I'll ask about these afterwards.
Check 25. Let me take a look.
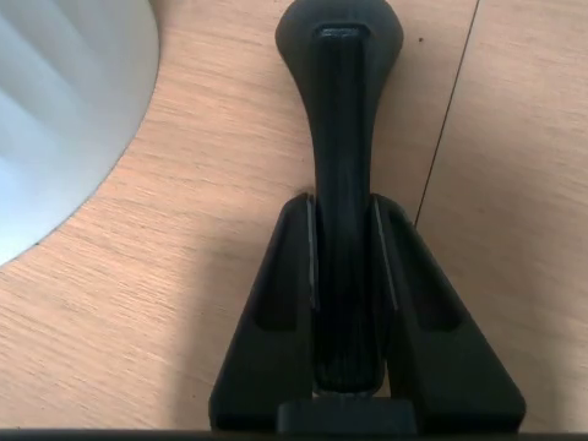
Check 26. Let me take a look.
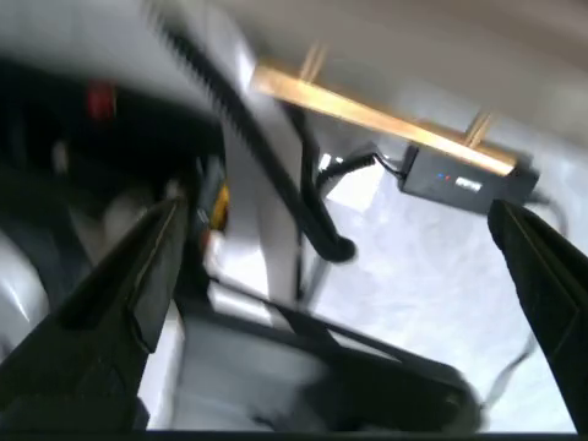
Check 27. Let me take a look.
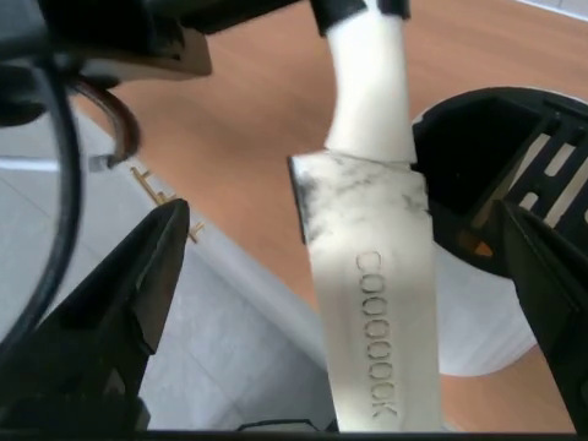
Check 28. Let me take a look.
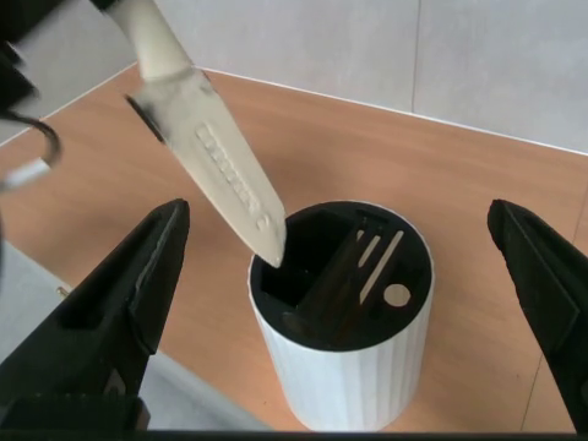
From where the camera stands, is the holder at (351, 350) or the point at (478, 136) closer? holder at (351, 350)
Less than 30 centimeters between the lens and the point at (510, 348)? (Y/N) N
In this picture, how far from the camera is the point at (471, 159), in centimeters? 70.9
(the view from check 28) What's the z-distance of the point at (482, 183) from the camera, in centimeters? 66.0
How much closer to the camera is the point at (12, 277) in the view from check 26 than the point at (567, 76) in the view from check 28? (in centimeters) 35.7
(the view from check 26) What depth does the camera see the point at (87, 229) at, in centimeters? 27.4
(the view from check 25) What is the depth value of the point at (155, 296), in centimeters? 15.5
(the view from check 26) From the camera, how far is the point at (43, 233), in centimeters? 26.5
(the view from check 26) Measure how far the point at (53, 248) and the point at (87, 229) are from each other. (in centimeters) 2.3
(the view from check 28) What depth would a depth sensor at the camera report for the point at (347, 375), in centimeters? 30.0
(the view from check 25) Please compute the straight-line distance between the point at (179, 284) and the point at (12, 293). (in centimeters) 6.7
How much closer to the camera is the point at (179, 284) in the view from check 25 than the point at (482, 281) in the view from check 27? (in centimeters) 5.8
